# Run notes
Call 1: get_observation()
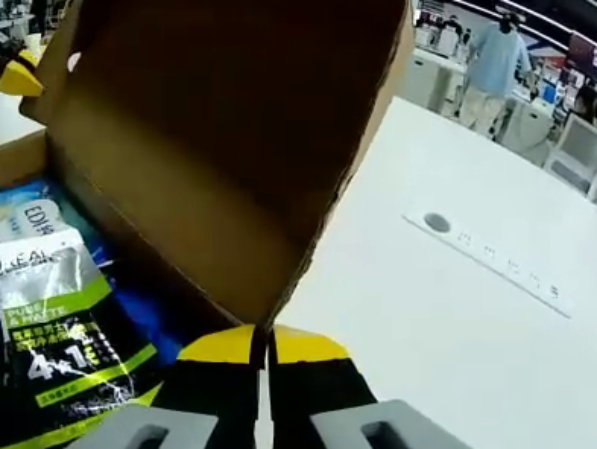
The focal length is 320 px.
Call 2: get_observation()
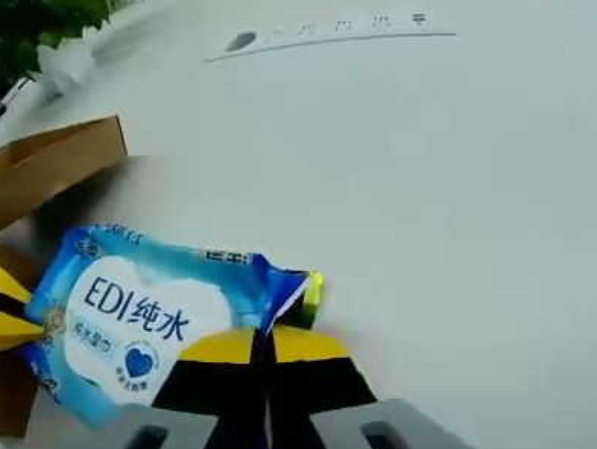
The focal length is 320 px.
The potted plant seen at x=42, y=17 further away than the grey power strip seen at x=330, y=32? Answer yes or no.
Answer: Yes
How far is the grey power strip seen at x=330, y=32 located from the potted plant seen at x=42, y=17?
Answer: 0.524 m
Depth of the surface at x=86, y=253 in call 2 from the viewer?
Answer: 0.167 m
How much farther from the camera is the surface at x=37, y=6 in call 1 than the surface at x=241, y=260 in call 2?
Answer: 2.835 m
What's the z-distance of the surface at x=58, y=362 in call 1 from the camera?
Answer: 0.117 m
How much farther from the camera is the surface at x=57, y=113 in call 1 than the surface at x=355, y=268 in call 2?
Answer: 0.058 m
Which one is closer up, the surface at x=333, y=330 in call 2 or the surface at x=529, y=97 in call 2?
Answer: The surface at x=333, y=330 in call 2
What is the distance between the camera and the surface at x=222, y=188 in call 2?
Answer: 0.222 m
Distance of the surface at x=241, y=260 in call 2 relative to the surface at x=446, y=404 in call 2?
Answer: 0.117 m
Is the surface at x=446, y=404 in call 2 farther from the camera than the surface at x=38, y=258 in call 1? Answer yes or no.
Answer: No
